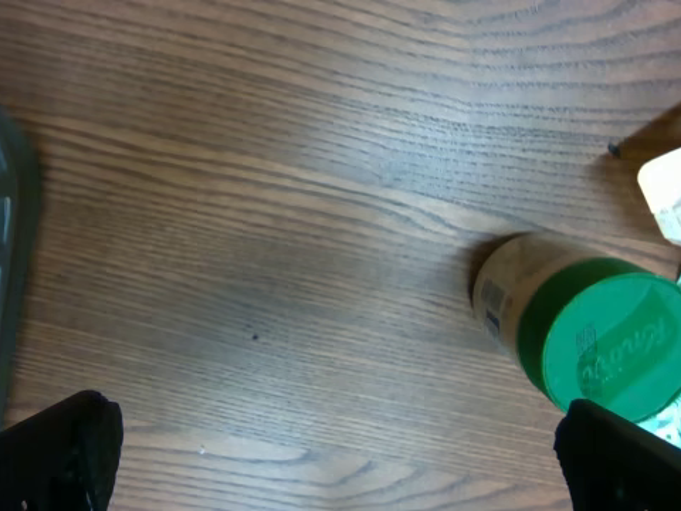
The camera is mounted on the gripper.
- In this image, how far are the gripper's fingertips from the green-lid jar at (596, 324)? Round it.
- Looks like 5in.
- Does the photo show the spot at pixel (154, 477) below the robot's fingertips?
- Yes.
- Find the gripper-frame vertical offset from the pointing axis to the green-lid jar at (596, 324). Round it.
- It's 1in down.
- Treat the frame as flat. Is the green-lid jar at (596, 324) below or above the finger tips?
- In the frame, the green-lid jar at (596, 324) is above the finger tips.
